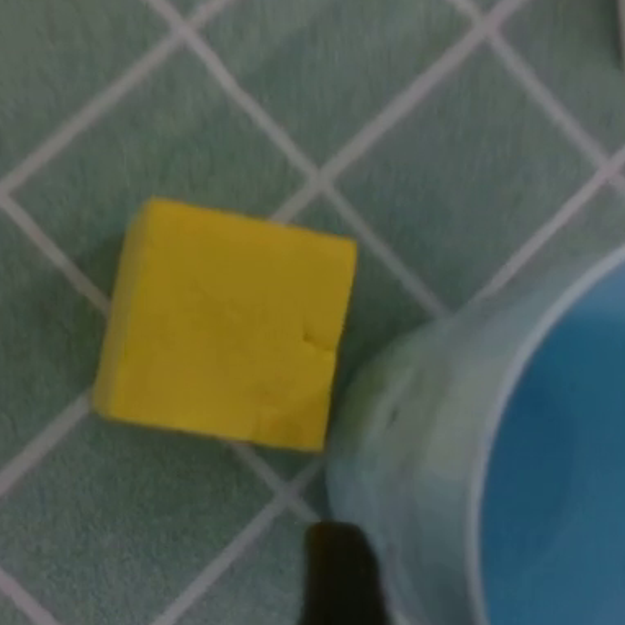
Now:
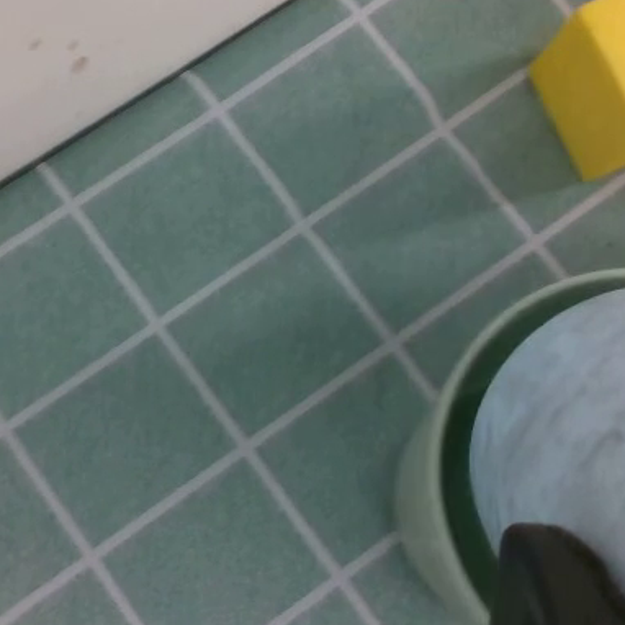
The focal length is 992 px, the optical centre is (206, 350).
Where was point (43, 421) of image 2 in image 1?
out of view
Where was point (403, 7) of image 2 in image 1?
out of view
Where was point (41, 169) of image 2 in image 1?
out of view
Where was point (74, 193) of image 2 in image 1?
out of view
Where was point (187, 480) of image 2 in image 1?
out of view
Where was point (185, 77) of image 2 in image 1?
out of view
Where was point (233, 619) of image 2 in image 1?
out of view
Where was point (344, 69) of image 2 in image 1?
out of view
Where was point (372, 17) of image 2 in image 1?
out of view
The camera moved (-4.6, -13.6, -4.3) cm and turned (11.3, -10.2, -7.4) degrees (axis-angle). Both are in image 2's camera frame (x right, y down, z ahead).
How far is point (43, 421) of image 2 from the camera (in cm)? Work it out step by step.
In image 1: out of view, so can't triangulate
Estimated depth ≈ 27.4 cm
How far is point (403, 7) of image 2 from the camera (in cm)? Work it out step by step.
In image 1: out of view, so can't triangulate
Estimated depth ≈ 31.0 cm
